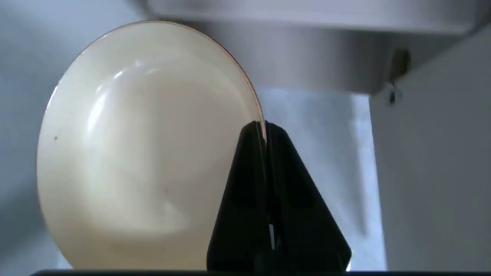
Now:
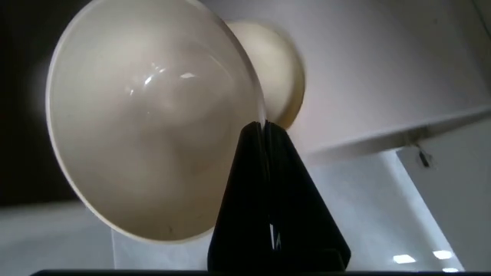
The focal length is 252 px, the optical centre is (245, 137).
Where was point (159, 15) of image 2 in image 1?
out of view
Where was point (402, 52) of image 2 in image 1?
out of view
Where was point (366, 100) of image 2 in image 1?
out of view
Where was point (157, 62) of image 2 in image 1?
out of view
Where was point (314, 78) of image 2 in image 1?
out of view
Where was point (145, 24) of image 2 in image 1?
out of view
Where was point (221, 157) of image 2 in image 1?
out of view
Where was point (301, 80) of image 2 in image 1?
out of view
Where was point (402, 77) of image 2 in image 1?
out of view
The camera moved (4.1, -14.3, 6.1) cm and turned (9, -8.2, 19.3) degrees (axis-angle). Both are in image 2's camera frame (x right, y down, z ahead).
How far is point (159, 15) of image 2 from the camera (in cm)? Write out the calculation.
Match in image 1: out of view, so can't triangulate
Depth ≈ 15.7 cm
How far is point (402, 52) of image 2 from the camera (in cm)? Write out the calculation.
Match in image 1: out of view, so can't triangulate
Depth ≈ 21.4 cm
